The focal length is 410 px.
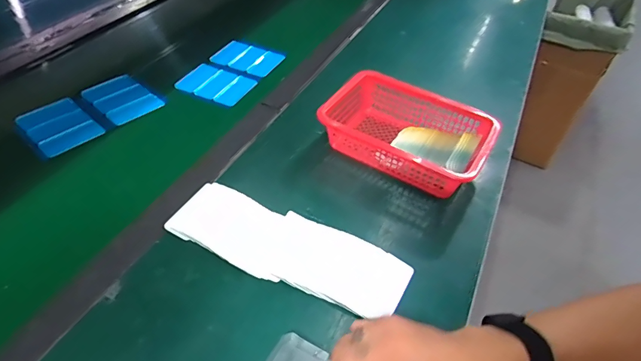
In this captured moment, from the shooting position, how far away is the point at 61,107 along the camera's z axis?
0.647 meters

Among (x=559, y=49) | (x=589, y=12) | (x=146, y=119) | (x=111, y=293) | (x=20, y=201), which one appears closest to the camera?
(x=111, y=293)

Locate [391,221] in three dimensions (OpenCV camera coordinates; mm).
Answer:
(89, 52, 521)

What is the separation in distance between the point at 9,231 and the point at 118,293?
20.4cm

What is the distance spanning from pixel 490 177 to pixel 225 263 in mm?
382

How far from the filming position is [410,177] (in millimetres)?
557

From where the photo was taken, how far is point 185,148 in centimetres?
63.7

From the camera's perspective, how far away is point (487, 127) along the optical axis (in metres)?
0.587

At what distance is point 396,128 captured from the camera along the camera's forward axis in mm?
656

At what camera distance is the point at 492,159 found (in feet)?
2.063

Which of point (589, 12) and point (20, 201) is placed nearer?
point (20, 201)

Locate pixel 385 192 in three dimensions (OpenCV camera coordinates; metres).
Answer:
(0.089, 0.017, 0.560)

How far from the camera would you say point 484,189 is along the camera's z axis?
566 millimetres

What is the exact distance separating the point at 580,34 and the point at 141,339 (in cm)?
168.9

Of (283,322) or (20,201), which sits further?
(20,201)

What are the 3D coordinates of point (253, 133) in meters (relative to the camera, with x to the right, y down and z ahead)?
(-0.101, -0.071, 0.624)

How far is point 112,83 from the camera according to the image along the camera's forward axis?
69.2cm

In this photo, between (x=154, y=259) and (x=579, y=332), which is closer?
(x=579, y=332)

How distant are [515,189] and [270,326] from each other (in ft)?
5.345

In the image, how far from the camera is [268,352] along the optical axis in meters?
0.395

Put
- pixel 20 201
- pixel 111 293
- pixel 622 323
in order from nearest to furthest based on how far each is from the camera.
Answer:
1. pixel 622 323
2. pixel 111 293
3. pixel 20 201

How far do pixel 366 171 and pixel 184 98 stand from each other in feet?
1.061

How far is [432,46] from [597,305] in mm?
614
